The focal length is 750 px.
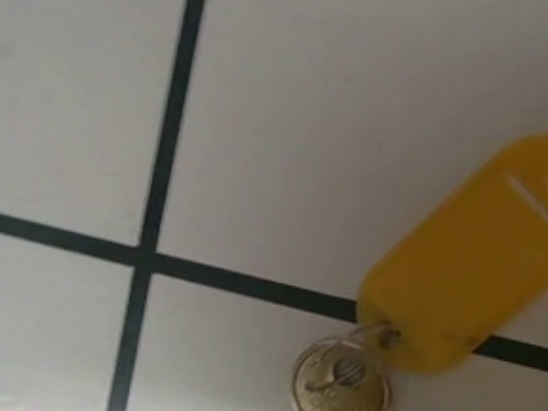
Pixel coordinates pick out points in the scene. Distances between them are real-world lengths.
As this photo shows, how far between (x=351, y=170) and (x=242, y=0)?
0.04 metres

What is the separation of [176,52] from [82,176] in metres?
0.03

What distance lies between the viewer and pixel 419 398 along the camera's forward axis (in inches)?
5.14

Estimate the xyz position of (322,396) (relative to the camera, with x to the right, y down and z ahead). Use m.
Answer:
(0.009, 0.034, 0.133)

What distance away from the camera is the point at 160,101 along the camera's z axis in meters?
0.14

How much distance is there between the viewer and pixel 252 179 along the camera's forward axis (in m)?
0.14

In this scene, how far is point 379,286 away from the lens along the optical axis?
0.13 metres

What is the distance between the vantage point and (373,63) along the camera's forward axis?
0.13m

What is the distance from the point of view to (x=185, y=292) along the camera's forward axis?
13.8 centimetres

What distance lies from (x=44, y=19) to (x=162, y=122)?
30 millimetres

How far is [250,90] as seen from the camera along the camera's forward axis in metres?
0.14

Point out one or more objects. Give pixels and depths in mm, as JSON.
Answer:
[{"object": "yellow tag", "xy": [489, 254], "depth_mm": 126}]

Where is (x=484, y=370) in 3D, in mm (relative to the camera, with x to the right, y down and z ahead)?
(36, 28, 128)

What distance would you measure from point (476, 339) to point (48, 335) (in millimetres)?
80

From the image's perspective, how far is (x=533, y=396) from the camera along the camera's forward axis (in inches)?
4.98
